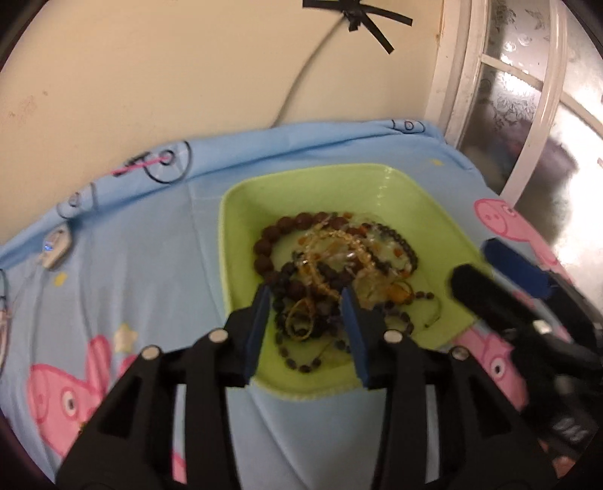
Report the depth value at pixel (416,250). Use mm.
196 millimeters
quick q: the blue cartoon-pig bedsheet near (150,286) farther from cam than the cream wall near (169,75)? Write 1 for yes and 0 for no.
0
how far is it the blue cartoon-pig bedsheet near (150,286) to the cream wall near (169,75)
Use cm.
25 centimeters
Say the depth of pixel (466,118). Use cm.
39 centimeters
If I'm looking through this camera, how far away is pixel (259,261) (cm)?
18 centimeters
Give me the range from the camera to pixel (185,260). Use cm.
19 centimeters
